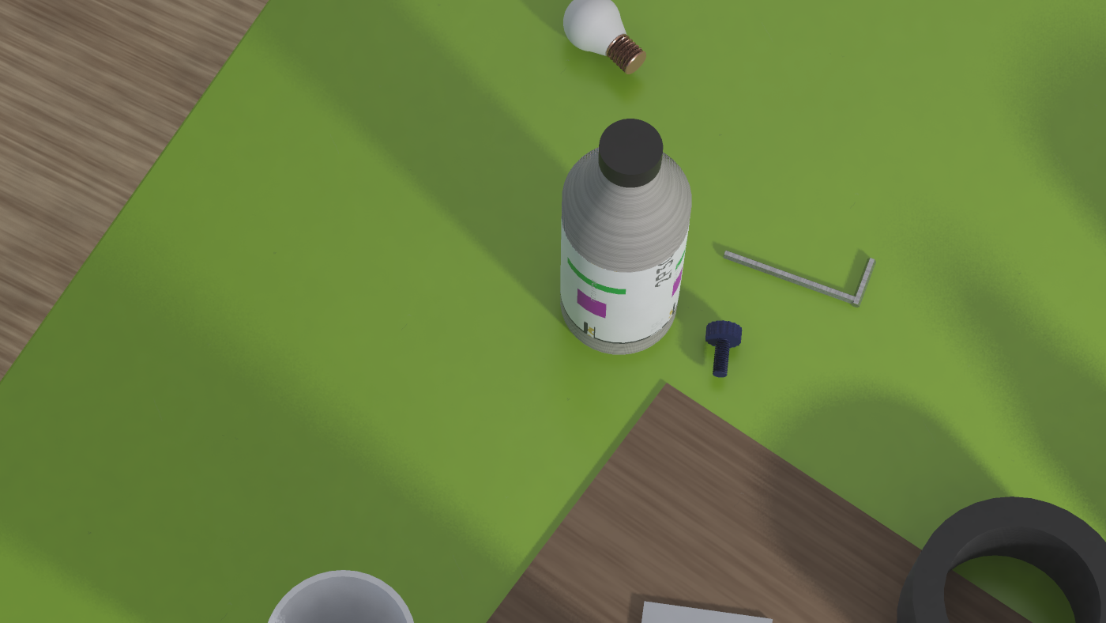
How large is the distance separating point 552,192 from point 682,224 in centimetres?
16.0

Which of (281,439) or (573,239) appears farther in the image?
(281,439)

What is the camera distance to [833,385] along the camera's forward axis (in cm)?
106.6

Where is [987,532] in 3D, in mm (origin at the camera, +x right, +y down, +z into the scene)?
(215, 109, 983)

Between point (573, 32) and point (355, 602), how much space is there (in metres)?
0.369

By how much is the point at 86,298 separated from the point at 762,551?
39.0cm

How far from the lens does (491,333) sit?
1.078 metres

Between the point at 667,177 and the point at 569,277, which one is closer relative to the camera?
the point at 667,177

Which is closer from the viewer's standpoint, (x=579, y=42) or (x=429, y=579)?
(x=429, y=579)

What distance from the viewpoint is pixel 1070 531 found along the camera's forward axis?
0.980 m

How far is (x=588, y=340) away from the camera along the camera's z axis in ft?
3.502

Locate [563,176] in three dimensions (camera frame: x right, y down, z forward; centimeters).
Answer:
(0.6, -7.6, 111.8)

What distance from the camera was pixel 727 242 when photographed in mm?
1101

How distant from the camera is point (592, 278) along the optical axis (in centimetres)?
99.6

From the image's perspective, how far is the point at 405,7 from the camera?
3.817ft

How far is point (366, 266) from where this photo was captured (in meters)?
1.094

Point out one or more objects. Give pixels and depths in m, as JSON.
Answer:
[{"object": "bolt", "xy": [723, 342], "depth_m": 1.061}, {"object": "bottle", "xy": [623, 240], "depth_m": 0.958}]

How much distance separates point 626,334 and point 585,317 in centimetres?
2.4
